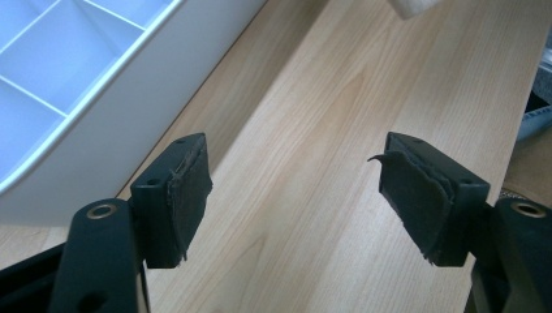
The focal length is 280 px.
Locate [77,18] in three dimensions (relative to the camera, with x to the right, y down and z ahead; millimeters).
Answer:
(-122, -84, 172)

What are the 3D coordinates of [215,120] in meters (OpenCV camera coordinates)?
(-0.043, -0.026, 0.202)

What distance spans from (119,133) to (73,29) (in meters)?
0.085

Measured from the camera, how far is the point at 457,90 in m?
0.219

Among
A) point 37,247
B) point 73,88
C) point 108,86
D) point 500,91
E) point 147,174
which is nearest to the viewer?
point 147,174

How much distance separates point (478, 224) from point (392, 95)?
0.527 feet

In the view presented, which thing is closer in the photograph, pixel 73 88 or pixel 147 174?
pixel 147 174

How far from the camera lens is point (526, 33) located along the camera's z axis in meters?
0.240

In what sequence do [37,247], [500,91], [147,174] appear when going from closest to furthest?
[147,174]
[37,247]
[500,91]

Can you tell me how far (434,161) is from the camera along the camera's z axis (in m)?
0.081

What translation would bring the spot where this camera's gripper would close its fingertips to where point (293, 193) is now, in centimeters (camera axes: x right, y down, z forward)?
(0.7, 2.9, 7.9)

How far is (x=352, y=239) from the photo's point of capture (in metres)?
0.179

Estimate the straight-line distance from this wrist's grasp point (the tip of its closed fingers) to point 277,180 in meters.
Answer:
0.085

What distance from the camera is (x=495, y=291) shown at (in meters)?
0.062

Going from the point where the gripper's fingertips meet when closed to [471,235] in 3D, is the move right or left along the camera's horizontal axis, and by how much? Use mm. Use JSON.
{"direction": "right", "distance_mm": 46}

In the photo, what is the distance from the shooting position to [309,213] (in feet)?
0.601

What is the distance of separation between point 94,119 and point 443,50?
0.253 metres

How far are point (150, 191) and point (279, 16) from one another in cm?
21.1

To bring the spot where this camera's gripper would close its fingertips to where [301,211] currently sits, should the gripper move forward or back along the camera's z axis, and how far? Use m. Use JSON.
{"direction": "forward", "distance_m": 0.076}

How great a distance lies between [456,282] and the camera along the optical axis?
172 millimetres

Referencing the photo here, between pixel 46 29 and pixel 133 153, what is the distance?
8.5 centimetres

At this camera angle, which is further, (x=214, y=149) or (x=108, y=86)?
(x=214, y=149)

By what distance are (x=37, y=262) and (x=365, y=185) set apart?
17.1 centimetres

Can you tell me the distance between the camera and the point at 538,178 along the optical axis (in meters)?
0.199

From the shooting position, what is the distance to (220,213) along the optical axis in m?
0.181

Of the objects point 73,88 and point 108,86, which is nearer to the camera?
point 108,86

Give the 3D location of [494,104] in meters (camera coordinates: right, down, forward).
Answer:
(0.168, -0.040, 0.215)
